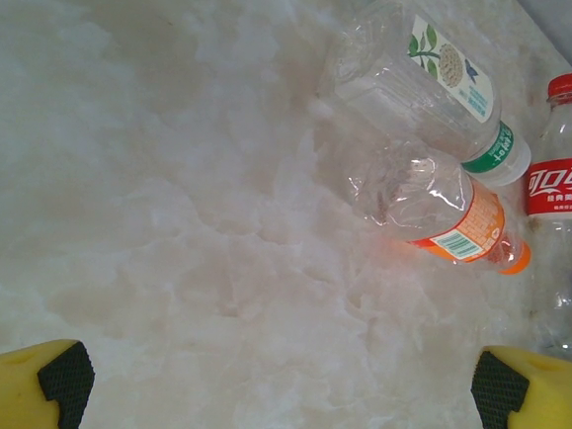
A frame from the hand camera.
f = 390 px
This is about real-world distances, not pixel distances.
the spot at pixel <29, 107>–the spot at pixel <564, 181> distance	0.379 meters
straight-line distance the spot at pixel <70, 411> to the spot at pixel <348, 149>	0.206 meters
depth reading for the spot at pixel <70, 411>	0.084 meters
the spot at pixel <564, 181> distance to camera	0.327 meters
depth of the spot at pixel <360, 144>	0.256 meters
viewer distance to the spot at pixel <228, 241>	0.201 meters
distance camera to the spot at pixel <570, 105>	0.350 meters
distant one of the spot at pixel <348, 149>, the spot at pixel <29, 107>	the spot at pixel <348, 149>
